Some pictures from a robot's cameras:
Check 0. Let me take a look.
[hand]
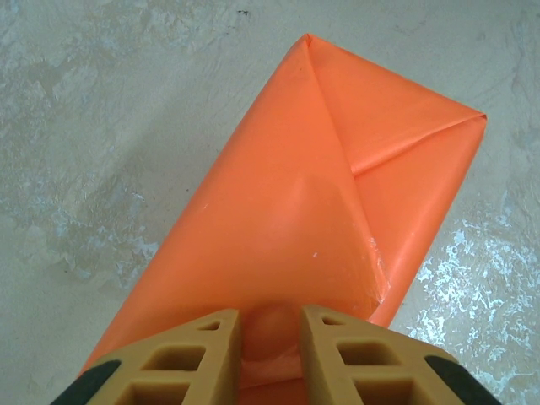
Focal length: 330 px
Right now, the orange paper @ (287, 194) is 3.6 centimeters from the gripper tips.
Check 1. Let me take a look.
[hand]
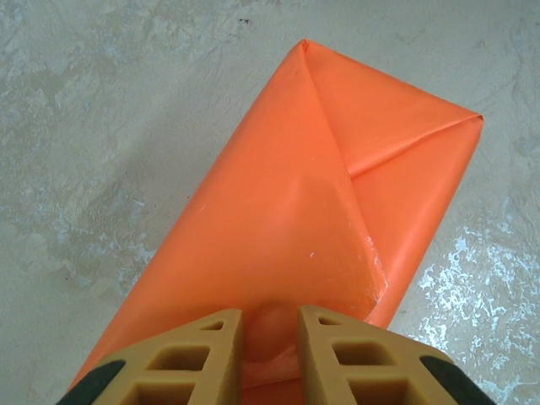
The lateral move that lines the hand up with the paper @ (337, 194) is 1.9 centimeters to the right.
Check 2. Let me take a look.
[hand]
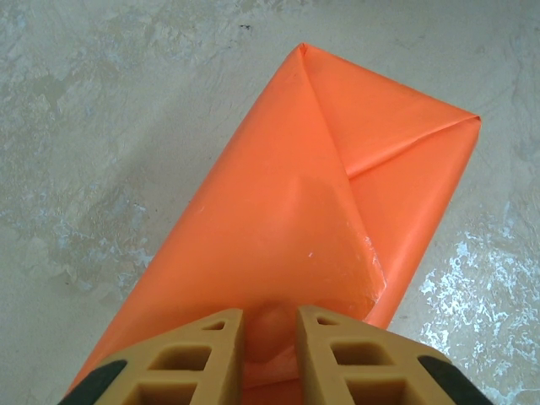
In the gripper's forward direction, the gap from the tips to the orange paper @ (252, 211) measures 1.4 centimeters.
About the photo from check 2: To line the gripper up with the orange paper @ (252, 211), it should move 0.5 centimeters to the left and 2.8 centimeters up.
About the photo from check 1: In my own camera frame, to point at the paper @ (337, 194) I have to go up.
